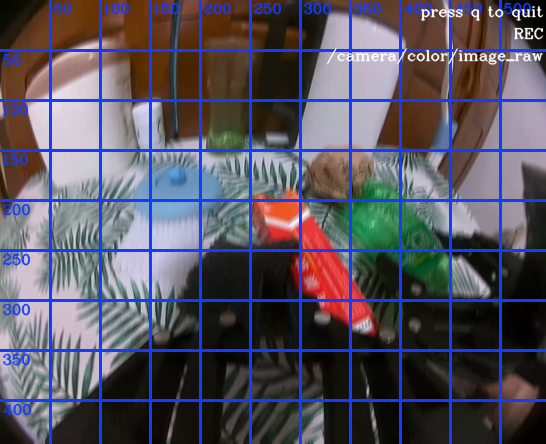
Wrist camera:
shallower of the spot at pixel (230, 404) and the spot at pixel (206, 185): The spot at pixel (230, 404).
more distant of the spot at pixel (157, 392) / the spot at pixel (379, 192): The spot at pixel (379, 192).
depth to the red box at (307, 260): 135 millimetres.
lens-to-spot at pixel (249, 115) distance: 248 millimetres.
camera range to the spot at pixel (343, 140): 233 millimetres.
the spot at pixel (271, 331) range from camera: 108 millimetres.
